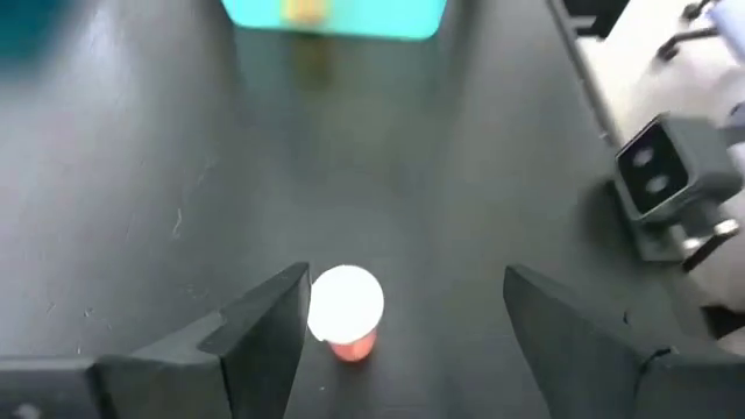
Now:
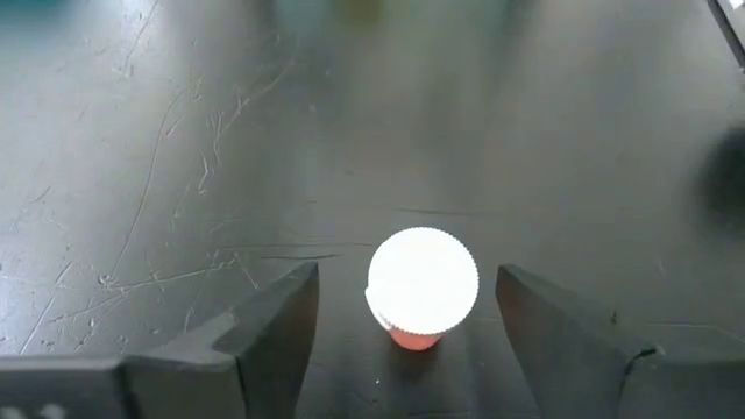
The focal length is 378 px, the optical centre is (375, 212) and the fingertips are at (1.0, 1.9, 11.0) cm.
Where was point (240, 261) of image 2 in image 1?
[211, 294]
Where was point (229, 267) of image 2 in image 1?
[202, 299]
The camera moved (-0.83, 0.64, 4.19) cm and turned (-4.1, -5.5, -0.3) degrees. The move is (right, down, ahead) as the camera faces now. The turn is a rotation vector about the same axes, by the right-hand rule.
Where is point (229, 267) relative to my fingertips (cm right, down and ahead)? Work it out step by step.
Same point in image 1: (202, 299)
Lens distortion: small, but the shift is too small to rely on once the turn is undone
Depth ≈ 16.2 cm
Right of the camera = (x - centre x) × depth / focal length = (229 - 375) × 16.2 / 378 = -6.3 cm
Down from the camera = (y - centre y) × depth / focal length = (267 - 212) × 16.2 / 378 = 2.4 cm
Offset = (right, down, depth) - fingertips = (-6.3, 2.4, 16.2) - (1.0, 1.9, 11.0) = (-7.3, 0.5, 5.2) cm
Between the fingers? no
